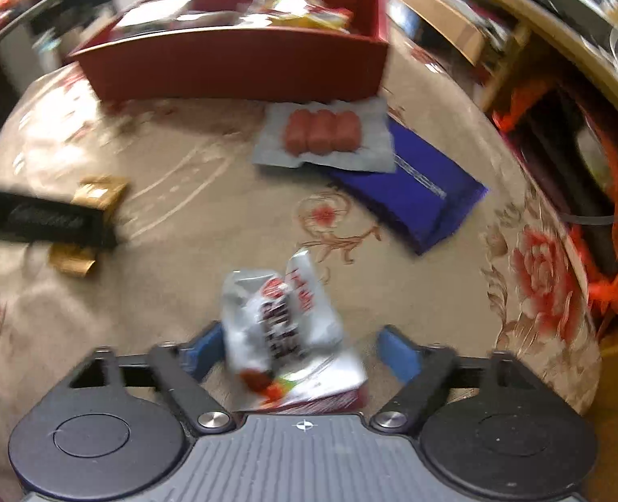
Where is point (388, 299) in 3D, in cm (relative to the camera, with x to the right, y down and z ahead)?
(4.5, 2.7, 16.3)

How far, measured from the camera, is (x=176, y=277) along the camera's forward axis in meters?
0.16

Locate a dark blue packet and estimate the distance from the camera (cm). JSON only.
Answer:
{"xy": [418, 195], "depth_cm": 17.5}

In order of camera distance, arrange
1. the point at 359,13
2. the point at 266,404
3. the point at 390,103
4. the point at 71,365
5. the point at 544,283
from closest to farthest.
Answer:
the point at 266,404 < the point at 71,365 < the point at 544,283 < the point at 390,103 < the point at 359,13

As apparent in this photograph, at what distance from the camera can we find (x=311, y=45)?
0.534 ft

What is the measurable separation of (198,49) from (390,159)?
0.518 feet

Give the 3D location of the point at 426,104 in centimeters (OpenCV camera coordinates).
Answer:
(10.3, -12.9, 22.8)

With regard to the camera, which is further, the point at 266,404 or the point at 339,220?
the point at 339,220

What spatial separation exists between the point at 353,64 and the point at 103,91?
23.0 centimetres

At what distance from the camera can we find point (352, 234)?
0.582 ft

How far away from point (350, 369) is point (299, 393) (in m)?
0.02

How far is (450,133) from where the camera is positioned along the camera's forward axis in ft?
0.71

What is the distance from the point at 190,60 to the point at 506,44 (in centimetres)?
40.1

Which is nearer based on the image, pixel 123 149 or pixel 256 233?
pixel 256 233

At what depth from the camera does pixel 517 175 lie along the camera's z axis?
8.12 inches

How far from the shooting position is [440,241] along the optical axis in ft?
0.58

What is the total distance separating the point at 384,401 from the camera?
142 mm

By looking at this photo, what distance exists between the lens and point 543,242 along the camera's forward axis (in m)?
0.18
